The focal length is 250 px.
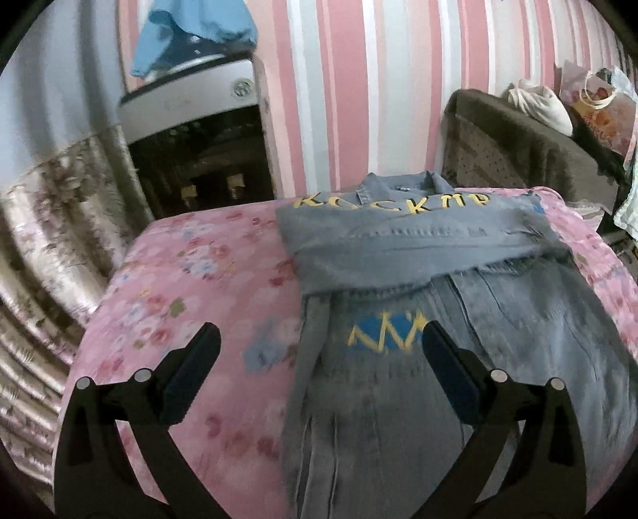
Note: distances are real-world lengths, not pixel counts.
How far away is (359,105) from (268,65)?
1.094 feet

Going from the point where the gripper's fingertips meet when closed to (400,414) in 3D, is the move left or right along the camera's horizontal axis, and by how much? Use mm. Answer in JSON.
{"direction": "right", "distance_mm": 60}

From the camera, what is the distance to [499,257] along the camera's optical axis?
9.89 inches

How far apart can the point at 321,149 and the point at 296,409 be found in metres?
0.82

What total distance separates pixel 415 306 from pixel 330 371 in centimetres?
10.9

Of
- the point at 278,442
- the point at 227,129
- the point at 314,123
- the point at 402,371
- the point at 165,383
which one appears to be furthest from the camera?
the point at 314,123

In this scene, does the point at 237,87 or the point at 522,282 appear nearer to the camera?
the point at 522,282

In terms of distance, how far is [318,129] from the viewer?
30.15 inches

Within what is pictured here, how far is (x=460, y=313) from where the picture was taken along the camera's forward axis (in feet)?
0.71

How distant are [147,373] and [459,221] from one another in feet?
1.12

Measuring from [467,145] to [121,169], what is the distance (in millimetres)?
1187

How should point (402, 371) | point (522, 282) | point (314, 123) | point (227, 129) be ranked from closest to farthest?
point (402, 371) → point (522, 282) → point (227, 129) → point (314, 123)

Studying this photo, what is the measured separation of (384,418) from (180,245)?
0.37 m

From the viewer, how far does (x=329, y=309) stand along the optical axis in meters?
0.22

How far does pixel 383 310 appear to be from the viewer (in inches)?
9.32

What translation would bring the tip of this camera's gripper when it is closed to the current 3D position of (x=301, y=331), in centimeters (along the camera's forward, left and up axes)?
(8.2, 1.5, -3.3)

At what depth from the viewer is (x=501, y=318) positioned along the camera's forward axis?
0.20 meters

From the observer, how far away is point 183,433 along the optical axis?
149mm

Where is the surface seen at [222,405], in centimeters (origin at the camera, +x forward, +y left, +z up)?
(17.5, 8.4, -13.0)

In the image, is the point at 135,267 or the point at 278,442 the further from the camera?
the point at 135,267

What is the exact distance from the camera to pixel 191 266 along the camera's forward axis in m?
0.32

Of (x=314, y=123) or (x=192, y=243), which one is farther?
(x=314, y=123)

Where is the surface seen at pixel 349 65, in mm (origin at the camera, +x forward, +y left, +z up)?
(616, -101, 612)

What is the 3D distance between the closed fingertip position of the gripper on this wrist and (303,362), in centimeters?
8.0

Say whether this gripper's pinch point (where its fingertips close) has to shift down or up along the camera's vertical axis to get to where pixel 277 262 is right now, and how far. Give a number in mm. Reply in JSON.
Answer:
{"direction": "up", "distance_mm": 27}

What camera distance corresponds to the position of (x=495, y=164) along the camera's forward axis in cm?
57.5

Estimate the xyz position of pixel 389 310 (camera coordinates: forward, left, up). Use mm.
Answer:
(235, -71, -54)
